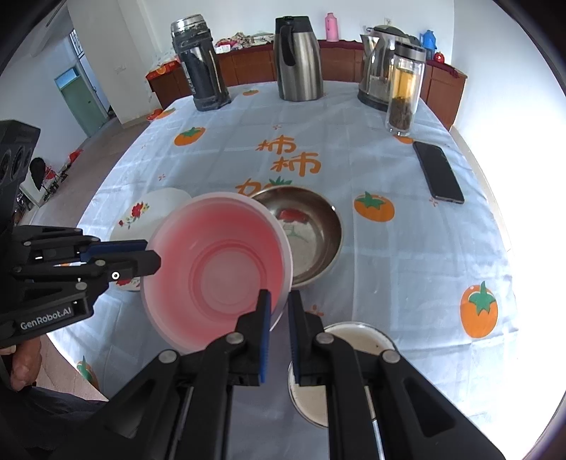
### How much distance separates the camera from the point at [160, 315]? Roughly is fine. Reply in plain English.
The distance from the camera to the point at [160, 315] is 14 cm.

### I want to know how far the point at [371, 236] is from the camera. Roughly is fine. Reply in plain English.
The point at [371, 236] lies at roughly 28 cm from the camera.

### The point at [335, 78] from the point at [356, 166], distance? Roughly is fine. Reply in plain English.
Straight-line distance, the point at [335, 78] to the point at [356, 166]: 205 cm.

